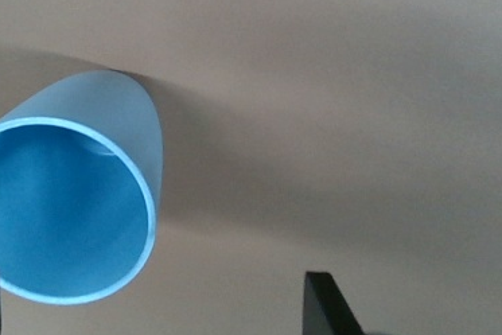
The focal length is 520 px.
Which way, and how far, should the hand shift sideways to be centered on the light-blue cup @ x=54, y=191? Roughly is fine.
57 mm left

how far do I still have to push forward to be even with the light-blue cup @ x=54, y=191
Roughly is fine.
99 mm

